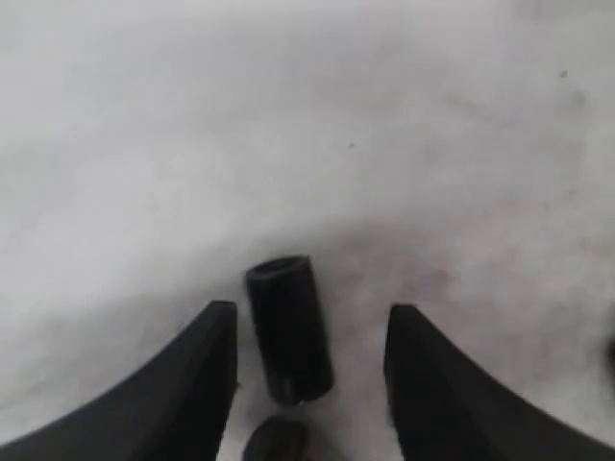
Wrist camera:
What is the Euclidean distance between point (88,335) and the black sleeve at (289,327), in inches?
2.2 inches.
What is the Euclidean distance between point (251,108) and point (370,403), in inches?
3.6 inches.
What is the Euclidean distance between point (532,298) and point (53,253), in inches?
5.3 inches.
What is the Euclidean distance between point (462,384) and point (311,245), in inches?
2.4 inches.
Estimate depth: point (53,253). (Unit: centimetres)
12.4 centimetres.
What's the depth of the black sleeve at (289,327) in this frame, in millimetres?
108 millimetres.
